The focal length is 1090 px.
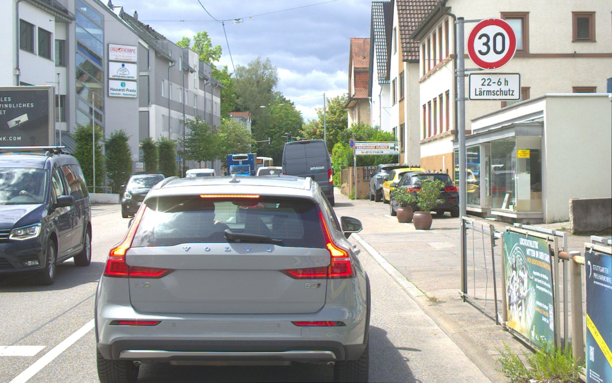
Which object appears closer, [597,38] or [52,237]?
[52,237]

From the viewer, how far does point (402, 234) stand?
26.0 metres

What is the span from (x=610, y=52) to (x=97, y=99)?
33472 millimetres

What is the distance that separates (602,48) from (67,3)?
34.6 metres

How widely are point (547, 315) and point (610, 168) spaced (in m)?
18.7

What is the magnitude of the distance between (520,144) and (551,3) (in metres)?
13.3

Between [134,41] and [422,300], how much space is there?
55.9 meters

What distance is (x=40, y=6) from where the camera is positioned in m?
57.6

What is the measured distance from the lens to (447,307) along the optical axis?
12.2 meters

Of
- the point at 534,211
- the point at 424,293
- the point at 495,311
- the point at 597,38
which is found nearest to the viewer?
the point at 495,311

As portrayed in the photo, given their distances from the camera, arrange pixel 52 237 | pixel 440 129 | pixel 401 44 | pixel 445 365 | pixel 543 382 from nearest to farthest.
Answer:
pixel 543 382 → pixel 445 365 → pixel 52 237 → pixel 440 129 → pixel 401 44

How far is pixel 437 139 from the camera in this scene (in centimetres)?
4875

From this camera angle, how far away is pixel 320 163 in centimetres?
4386

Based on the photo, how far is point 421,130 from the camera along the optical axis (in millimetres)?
57506

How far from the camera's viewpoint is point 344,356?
6584mm

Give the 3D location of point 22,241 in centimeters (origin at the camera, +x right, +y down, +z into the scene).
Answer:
(-367, 70, 1424)

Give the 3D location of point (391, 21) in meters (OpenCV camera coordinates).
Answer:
(6.17, -11.56, 76.72)

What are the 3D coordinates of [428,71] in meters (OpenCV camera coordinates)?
(6.54, -6.08, 57.45)

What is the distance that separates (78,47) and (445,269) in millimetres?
50822

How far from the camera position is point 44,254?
46.7 feet

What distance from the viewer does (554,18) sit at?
4159 centimetres

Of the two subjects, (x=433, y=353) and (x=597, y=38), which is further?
(x=597, y=38)

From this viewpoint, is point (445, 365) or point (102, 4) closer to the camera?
point (445, 365)
